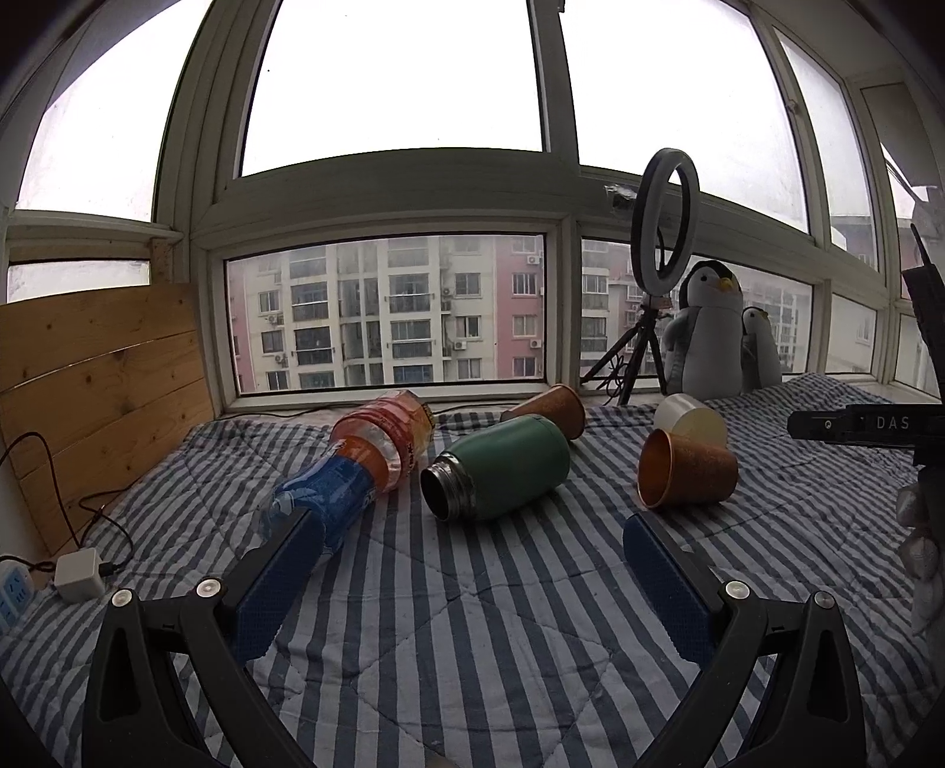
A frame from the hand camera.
If the green flask were nudged slightly to the right in the image, would the gap between it and the cream cup @ [691, 417] in the photo shrink?
yes

Suppose the patterned brown paper cup @ [688, 476] is pushed on its right side, camera view. Does it slide toward the green flask?
yes

Poking the patterned brown paper cup @ [688, 476] so it moves away from the image's vertical centre line: right or left side?
left

